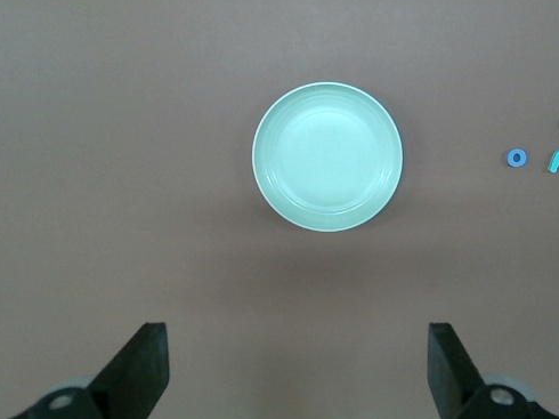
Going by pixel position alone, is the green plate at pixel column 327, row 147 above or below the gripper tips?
Above
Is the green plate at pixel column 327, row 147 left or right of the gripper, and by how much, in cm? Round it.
Right 1 centimeter
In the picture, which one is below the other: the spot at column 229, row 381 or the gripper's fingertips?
The spot at column 229, row 381
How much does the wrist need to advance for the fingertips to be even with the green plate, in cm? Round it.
Roughly 44 centimeters
